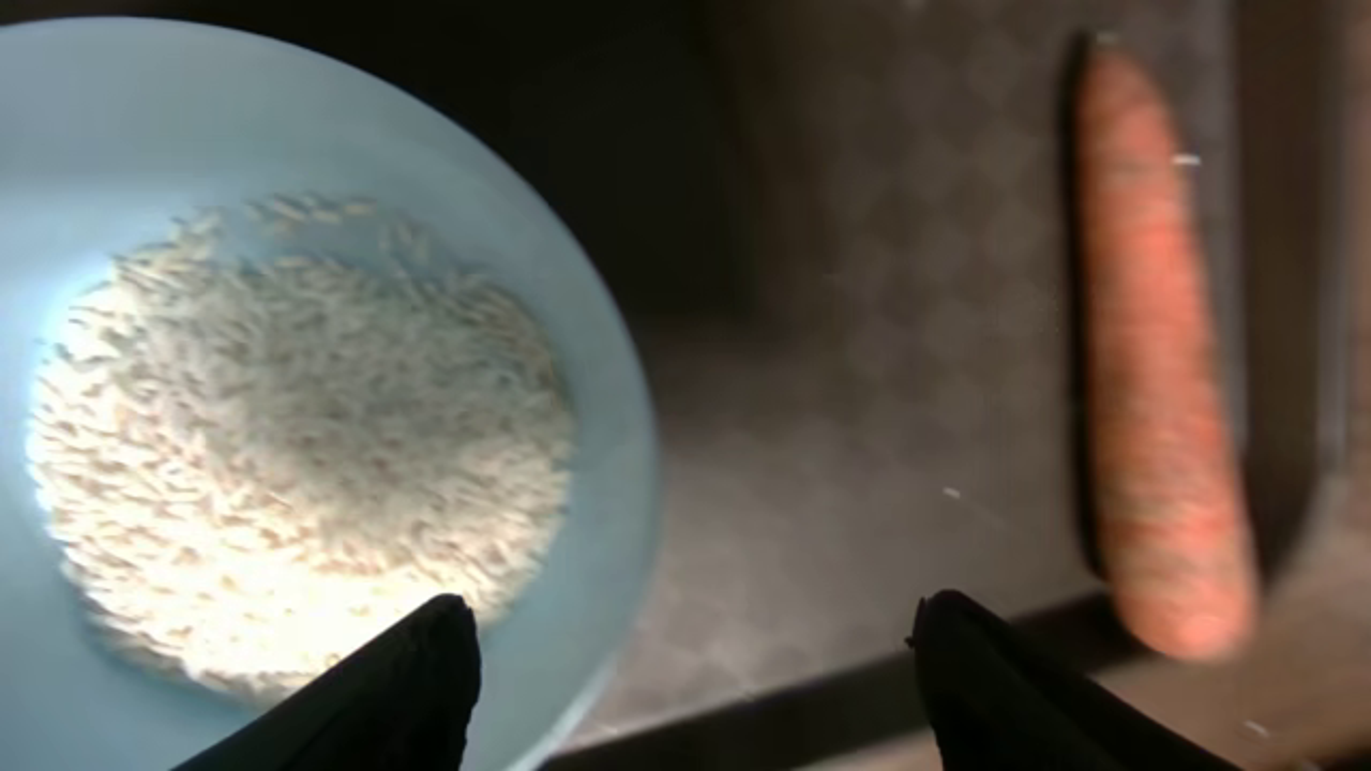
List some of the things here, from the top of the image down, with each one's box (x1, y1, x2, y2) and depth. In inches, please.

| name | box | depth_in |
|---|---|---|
| dark metal baking tray | [0, 0, 1345, 769] | 5.8 |
| orange carrot | [1075, 45, 1257, 660] | 5.7 |
| white rice | [28, 214, 574, 702] | 5.0 |

